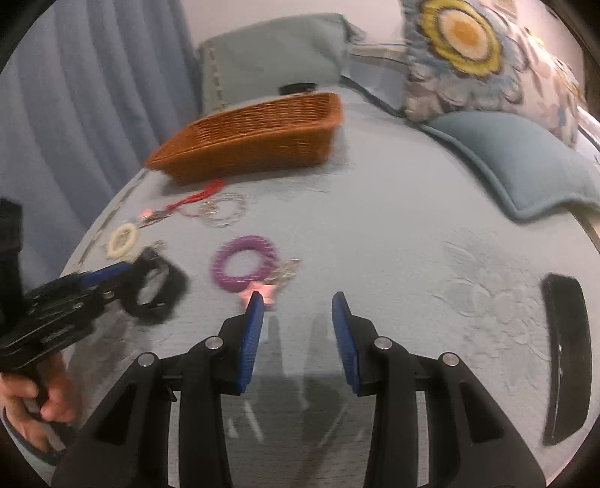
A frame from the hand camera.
greater camera distance (pixel 290,288, pixel 279,216) = pixel 279,216
distance camera to pixel 342,87 = 82.3 cm
lens-to-pixel 374,118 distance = 42.8 cm
measured depth of pixel 351,324 = 8.6 cm
pixel 342,87–pixel 351,324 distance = 103.4 cm
range to pixel 308,272 = 17.2 cm
pixel 290,288 to pixel 279,216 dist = 8.2 cm
